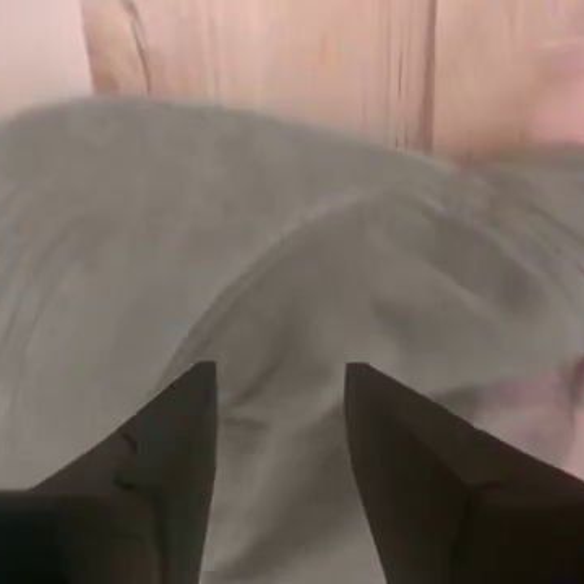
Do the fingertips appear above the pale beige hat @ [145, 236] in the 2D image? no
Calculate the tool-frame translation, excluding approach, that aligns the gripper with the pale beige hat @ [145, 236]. left 3.5 centimetres; up 2.1 centimetres
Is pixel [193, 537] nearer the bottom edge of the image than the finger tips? yes
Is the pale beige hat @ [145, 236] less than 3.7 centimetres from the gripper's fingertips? no
